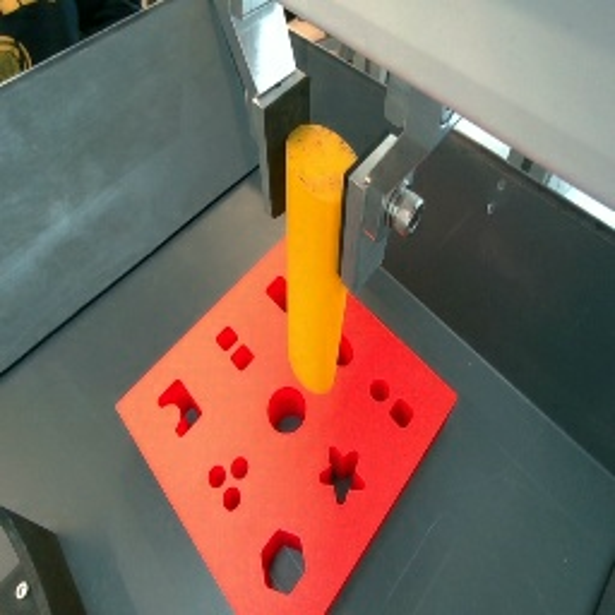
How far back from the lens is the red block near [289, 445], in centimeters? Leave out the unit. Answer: 33.0
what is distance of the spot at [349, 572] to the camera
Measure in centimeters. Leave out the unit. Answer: 28.4
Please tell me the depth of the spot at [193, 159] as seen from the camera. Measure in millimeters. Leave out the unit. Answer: 525
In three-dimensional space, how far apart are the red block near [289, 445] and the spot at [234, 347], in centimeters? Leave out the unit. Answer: 9.6
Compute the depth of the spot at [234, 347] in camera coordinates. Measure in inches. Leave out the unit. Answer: 14.9
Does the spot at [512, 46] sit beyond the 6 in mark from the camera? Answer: Nope
